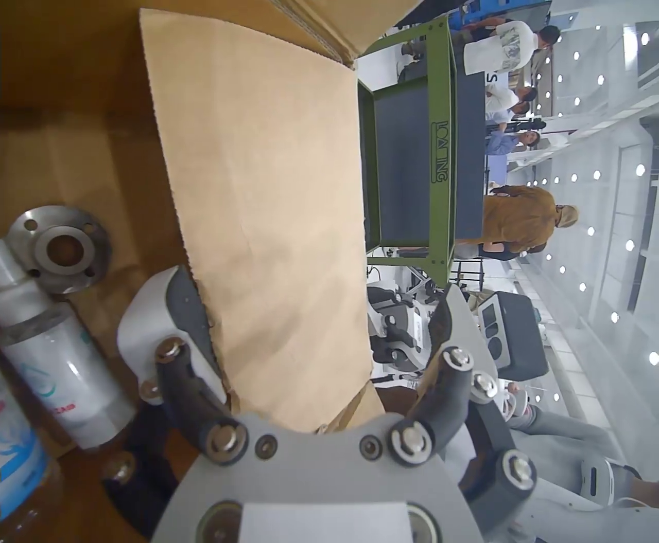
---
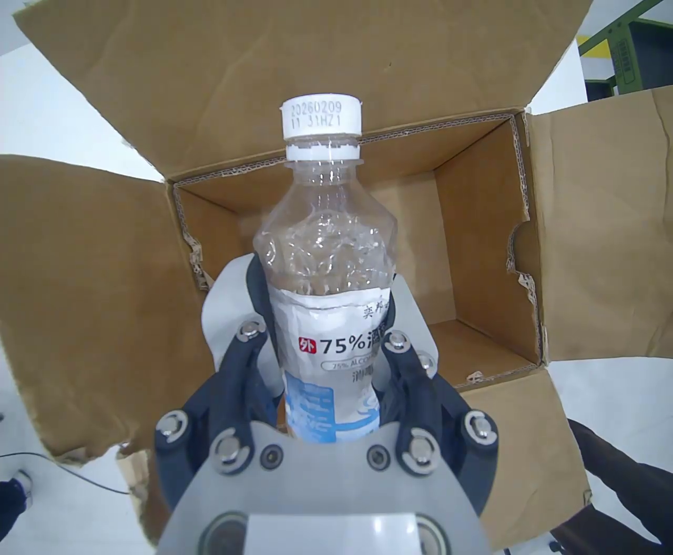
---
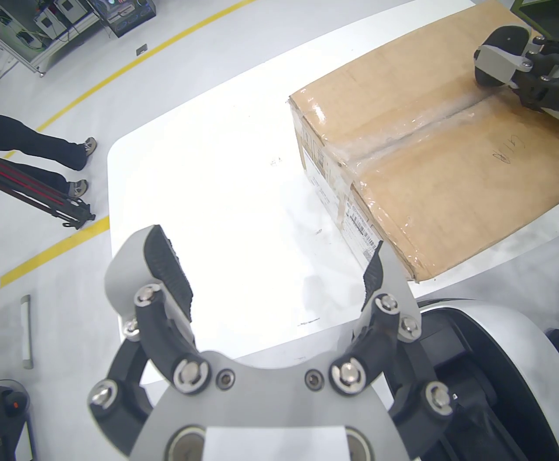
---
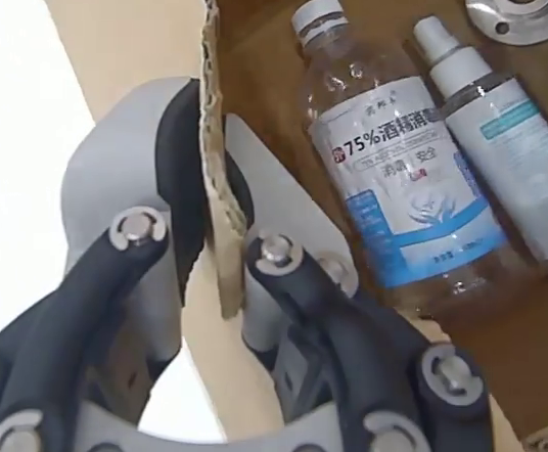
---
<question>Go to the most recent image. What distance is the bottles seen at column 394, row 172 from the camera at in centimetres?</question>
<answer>Roughly 23.7 cm from the viewpoint.</answer>
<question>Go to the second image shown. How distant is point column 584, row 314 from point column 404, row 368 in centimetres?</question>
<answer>Straight line: 24.4 cm.</answer>
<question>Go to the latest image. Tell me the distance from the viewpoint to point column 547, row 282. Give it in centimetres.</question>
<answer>Depth: 24.9 cm.</answer>
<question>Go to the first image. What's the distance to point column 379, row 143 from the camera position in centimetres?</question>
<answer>106.6 cm.</answer>
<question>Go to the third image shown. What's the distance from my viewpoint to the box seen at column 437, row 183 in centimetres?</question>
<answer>I'd estimate 17.6 cm.</answer>
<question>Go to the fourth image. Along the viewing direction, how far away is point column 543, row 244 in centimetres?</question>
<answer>It's about 22.0 cm away.</answer>
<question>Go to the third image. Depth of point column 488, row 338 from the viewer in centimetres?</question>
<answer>Approximately 47.4 cm.</answer>
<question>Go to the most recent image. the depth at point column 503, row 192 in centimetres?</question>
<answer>It's roughly 22.2 cm from the lens.</answer>
